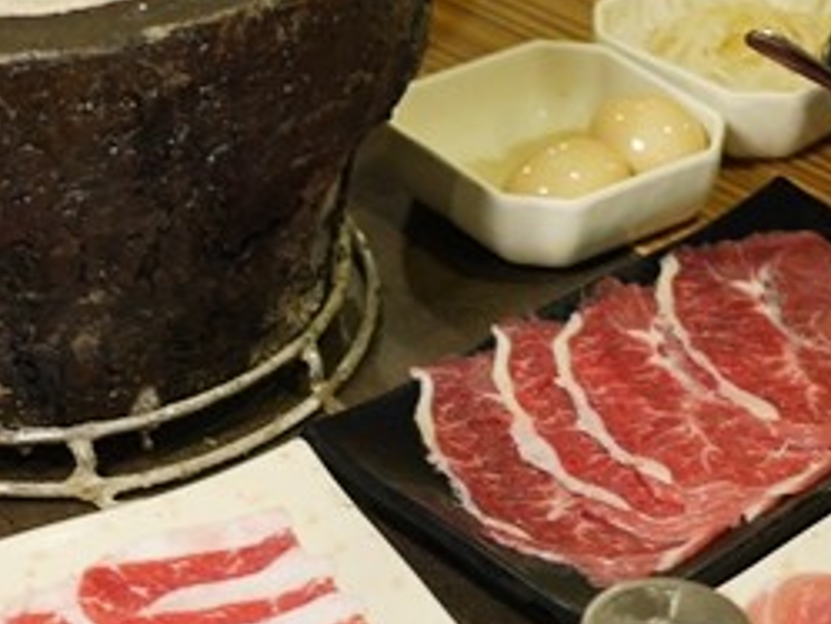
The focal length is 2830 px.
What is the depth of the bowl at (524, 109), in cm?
113.1
